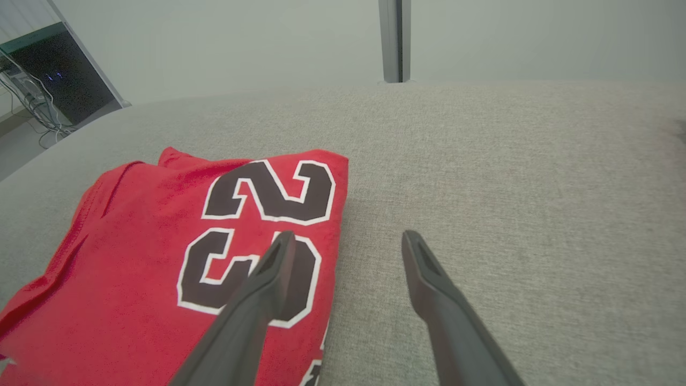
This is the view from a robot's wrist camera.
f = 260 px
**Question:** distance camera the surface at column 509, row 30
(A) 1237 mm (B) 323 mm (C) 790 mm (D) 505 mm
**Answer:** D

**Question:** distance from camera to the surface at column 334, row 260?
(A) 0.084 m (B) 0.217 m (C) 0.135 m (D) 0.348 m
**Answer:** C

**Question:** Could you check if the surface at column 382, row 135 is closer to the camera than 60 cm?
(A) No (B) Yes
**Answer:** B

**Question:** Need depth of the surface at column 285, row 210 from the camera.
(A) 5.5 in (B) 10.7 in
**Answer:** A

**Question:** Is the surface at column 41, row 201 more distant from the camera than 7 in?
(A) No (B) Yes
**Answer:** B

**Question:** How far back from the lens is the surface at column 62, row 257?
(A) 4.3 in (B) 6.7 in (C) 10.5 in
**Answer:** B

